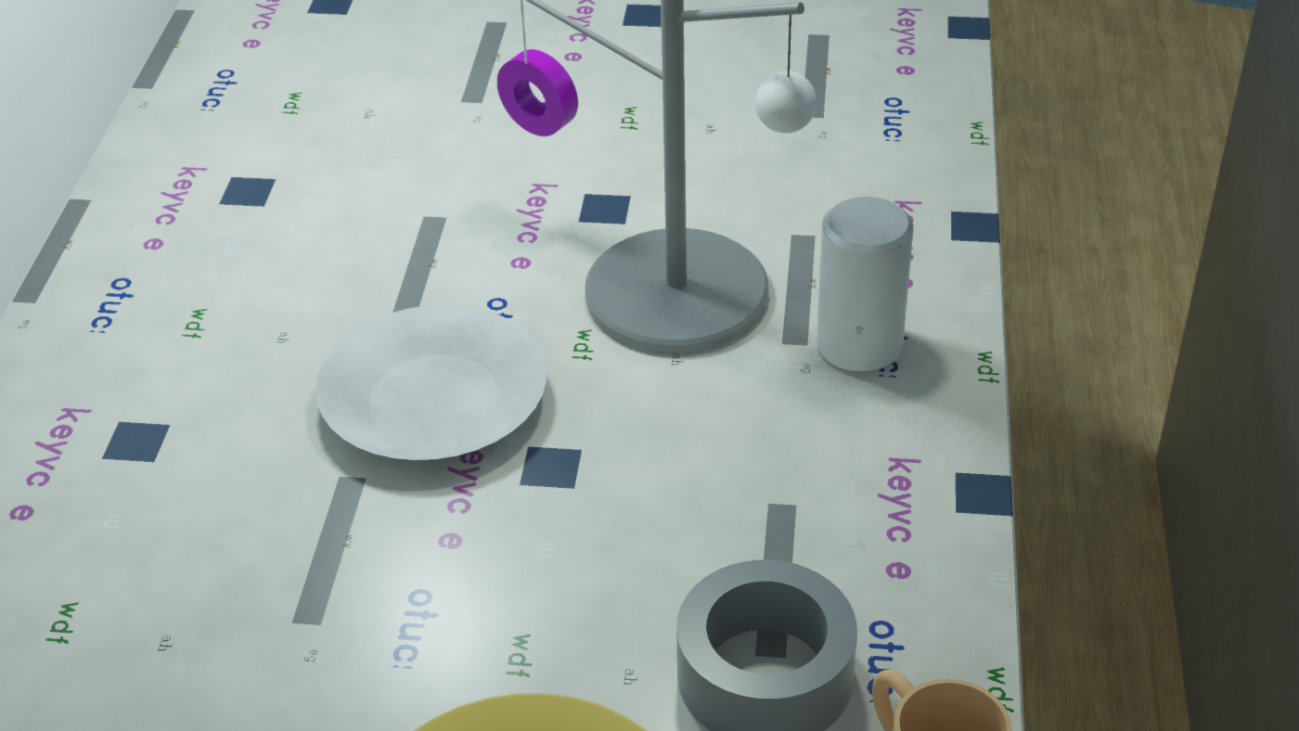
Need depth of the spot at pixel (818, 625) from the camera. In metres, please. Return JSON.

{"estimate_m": 1.21}

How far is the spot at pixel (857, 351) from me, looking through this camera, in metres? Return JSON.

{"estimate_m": 1.41}

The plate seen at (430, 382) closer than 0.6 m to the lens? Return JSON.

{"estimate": false}

